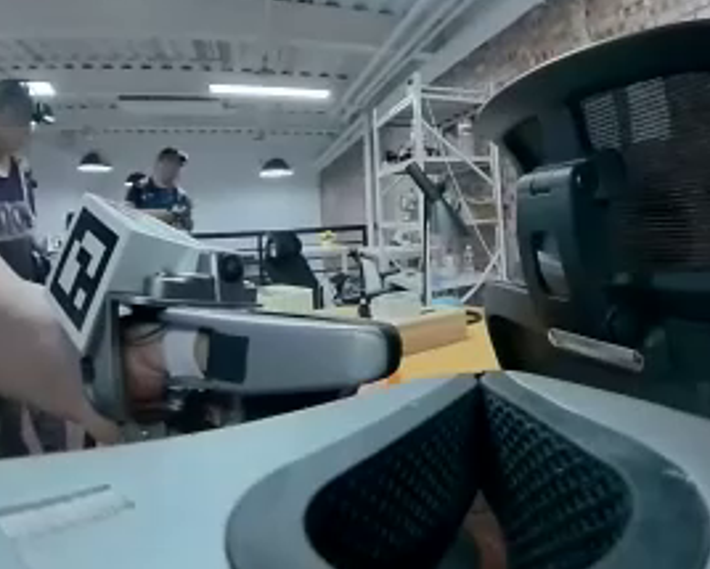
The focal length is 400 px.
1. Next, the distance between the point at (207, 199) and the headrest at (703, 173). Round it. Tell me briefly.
A string stretched from the point at (207, 199) to the headrest at (703, 173) would measure 220 in.
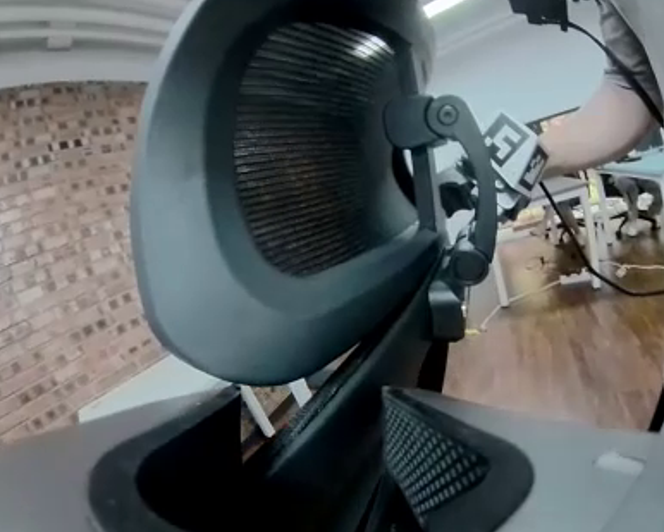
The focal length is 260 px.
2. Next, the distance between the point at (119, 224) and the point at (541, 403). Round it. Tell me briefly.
A string stretched from the point at (119, 224) to the point at (541, 403) would measure 84 in.
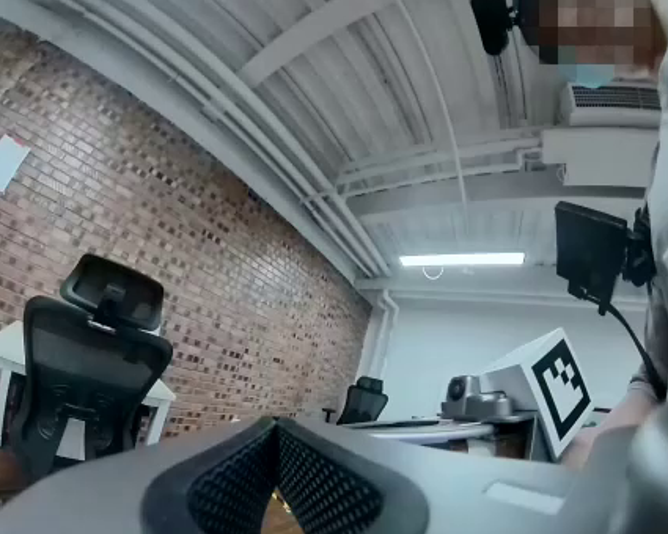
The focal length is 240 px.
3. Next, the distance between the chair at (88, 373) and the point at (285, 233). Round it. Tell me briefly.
A string stretched from the chair at (88, 373) to the point at (285, 233) would measure 78 in.
